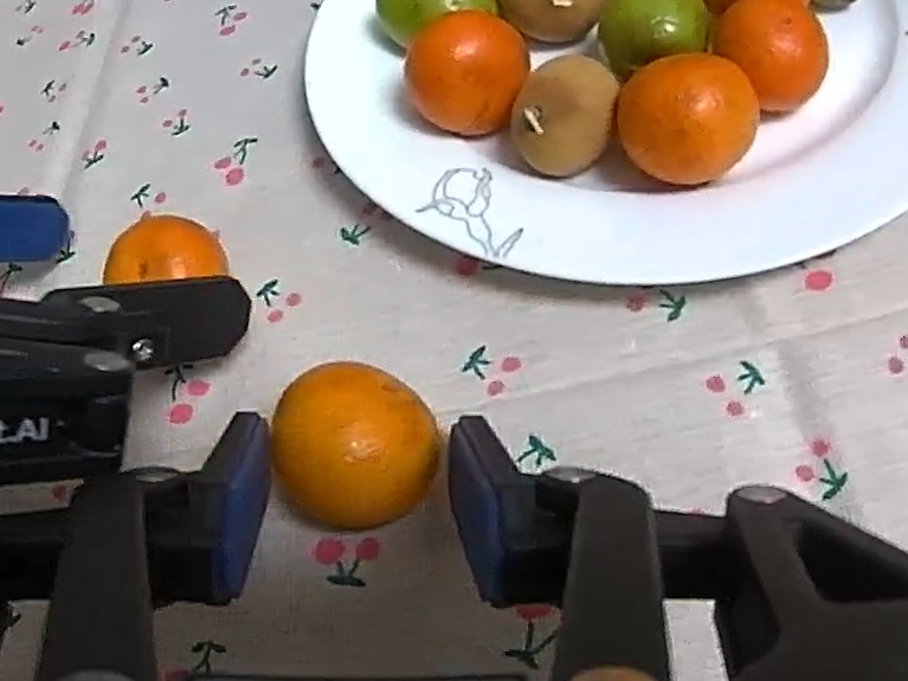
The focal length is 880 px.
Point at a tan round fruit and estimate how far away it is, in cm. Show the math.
Position in the image: (564, 108)
Edges: (545, 174), (584, 56)
Apparent size = √((584 - 545)² + (174 - 56)²) = 124 px
Physical size ≈ 3.0 cm
Distance from the camera = focal length × physical size / apparent size = 880 × 3.0 / 124 = 21.3 cm
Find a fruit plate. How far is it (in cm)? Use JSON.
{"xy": [899, 113], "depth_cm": 18.3}
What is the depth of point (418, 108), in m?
0.24
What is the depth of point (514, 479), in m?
0.11
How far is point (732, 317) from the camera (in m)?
0.18
